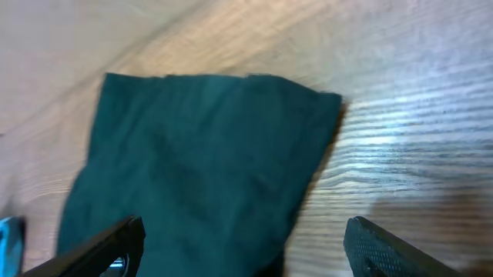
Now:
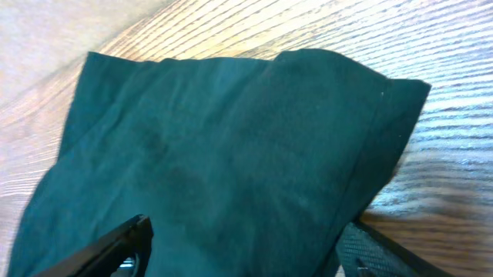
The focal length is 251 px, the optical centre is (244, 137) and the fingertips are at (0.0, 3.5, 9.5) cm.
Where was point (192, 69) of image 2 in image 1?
[187, 84]
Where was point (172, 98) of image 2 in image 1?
[173, 108]
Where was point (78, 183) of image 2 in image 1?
[104, 180]
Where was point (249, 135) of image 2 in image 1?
[230, 136]
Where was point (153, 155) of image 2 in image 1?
[161, 154]
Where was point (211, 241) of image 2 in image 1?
[209, 217]
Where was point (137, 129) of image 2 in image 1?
[147, 134]
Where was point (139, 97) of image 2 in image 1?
[147, 108]
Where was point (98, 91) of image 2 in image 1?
[113, 104]
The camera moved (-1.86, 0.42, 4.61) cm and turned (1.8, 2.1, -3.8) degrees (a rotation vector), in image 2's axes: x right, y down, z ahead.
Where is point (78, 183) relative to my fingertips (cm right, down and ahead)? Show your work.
In image 1: (104, 180)
Lens distortion: small, but the parallax is too slight for a reliable depth
Estimated depth ≈ 23.2 cm
Right of the camera ≈ -15.5 cm
Down from the camera ≈ 4.3 cm
Offset = (right, down, depth) - fingertips = (-15.5, 4.3, 23.2) - (0.0, 3.5, 9.5) = (-15.5, 0.8, 13.7) cm
Would closing now pinch that exact spot? no
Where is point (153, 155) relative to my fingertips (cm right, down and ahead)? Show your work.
In image 1: (161, 154)
Lens distortion: small
With the camera's turn undone = (161, 154) rotated by (-1.8, -2.1, 3.8) degrees = (149, 156)
Parallax in x = 149 - 153 = -4 px, too small to triangulate
Estimated depth ≈ 18.9 cm
Right of the camera = (x - centre x) × depth / focal length = (153 - 244) × 18.9 / 251 = -6.9 cm
Down from the camera = (y - centre y) × depth / focal length = (155 - 137) × 18.9 / 251 = 1.4 cm
Offset = (right, down, depth) - fingertips = (-6.9, 1.4, 18.9) - (0.0, 3.5, 9.5) = (-6.9, -2.1, 9.4) cm
Would closing now pinch that exact spot? no
